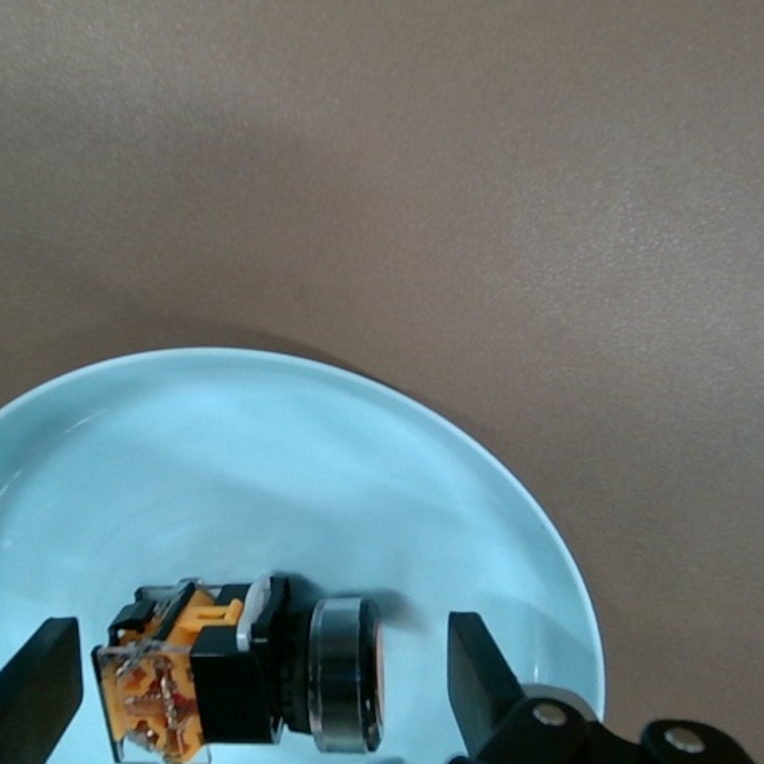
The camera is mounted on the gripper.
<question>How distant is the light blue plate at (271,465) from the gripper fingertips? Give it in centimetres. Use a full sentence.</question>
<answer>Right now, the light blue plate at (271,465) is 4.4 centimeters from the gripper tips.</answer>
<question>How distant is the orange switch at (245,667) from the gripper fingertips? Give it in centimetres. Use a full sentence.</question>
<answer>Right now, the orange switch at (245,667) is 2.3 centimeters from the gripper tips.</answer>
